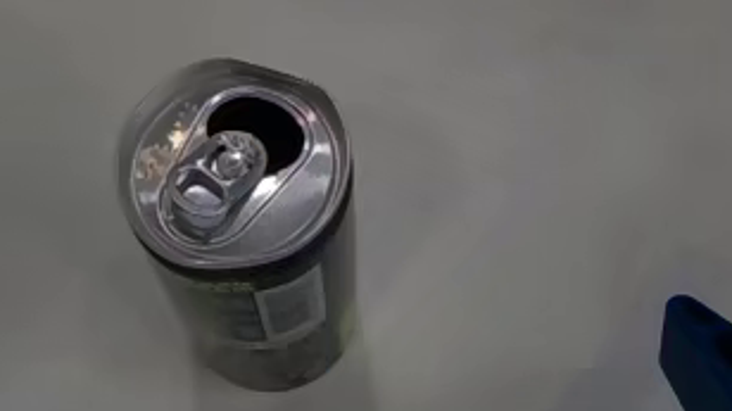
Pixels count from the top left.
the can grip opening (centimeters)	5.0
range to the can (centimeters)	20.2
